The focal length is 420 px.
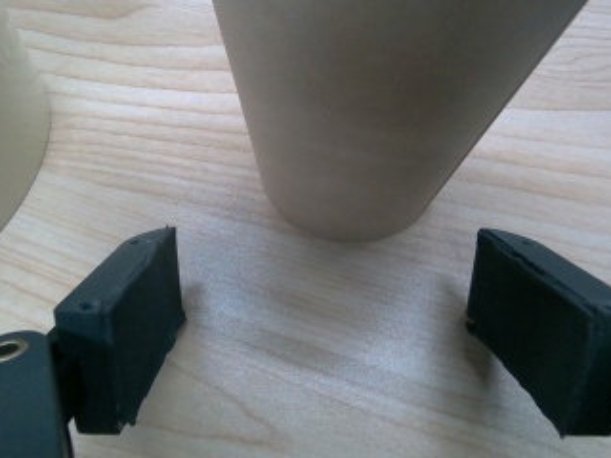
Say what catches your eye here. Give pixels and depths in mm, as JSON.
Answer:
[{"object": "cup", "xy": [384, 115], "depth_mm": 57}]

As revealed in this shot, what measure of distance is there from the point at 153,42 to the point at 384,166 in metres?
0.12

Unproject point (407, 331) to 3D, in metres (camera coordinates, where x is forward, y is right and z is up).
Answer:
(0.103, 0.025, -0.025)

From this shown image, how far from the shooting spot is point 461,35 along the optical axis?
45 mm

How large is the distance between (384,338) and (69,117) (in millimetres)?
121

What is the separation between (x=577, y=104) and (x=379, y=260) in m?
0.09

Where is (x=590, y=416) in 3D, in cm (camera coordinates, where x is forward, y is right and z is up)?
(6.3, 4.3, -2.8)

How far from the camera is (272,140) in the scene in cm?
7.6

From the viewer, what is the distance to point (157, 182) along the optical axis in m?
0.12

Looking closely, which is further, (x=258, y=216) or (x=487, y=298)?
(x=258, y=216)

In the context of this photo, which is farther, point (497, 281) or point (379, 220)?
point (379, 220)

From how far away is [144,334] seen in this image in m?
0.07

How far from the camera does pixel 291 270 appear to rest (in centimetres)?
11.0

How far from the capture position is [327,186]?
79 mm

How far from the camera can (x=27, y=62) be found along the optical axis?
4.86 inches

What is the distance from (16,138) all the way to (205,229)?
0.191 feet

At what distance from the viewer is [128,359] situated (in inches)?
2.55
